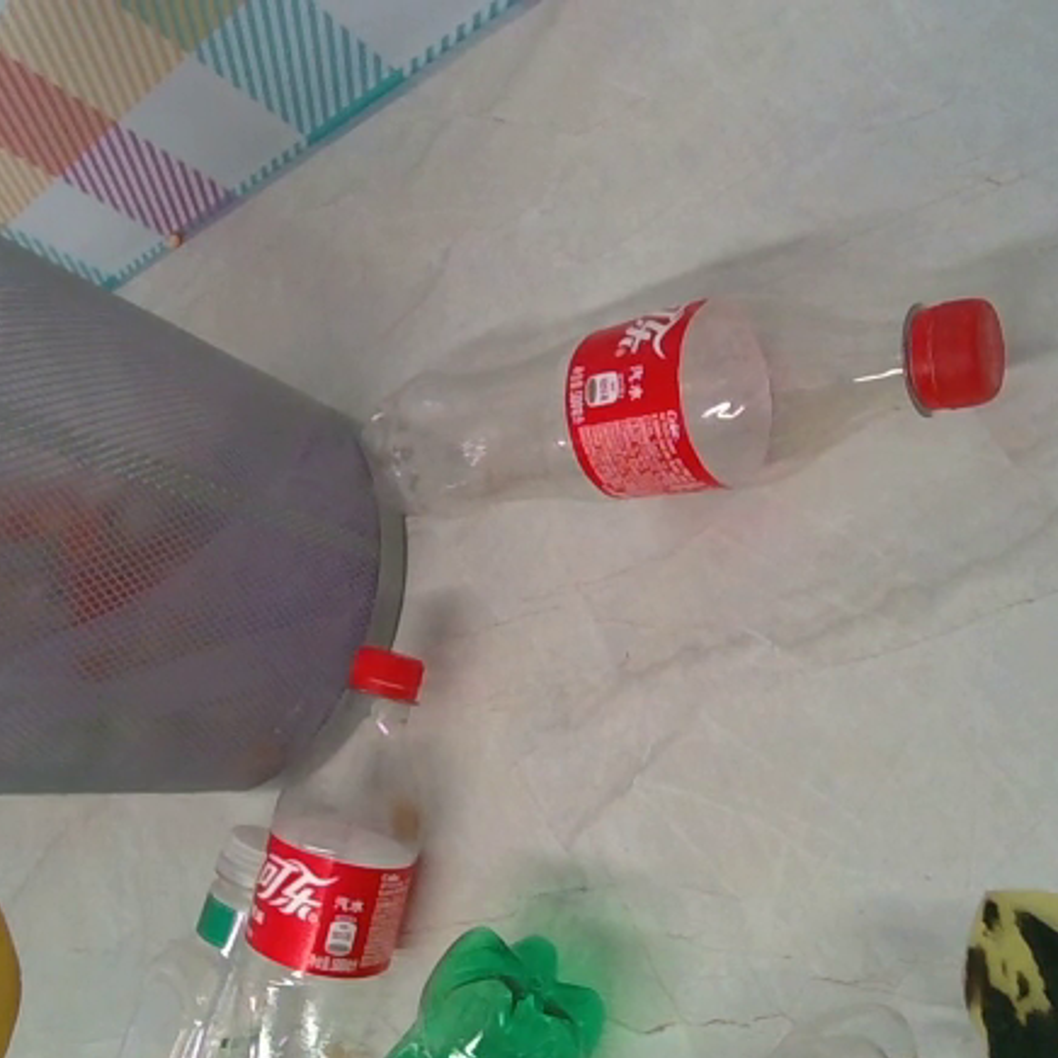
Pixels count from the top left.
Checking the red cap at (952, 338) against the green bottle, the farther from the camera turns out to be the green bottle.
